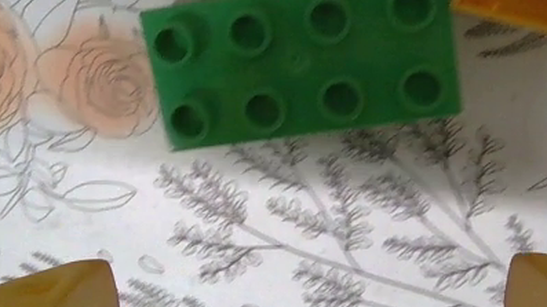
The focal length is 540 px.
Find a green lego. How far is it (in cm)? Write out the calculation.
Location: (339, 53)
Edge pixels: (156, 82), (452, 37)
Size in the image = √((452 - 156)² + (82 - 37)²) = 299 px
Actual size ≈ 6.2 cm
Depth = focal length × actual size / size in the image = 540 × 6.2 / 299 = 11.2 cm
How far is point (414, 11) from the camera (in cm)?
10.5
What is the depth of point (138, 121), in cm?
13.8
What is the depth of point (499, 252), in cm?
13.3
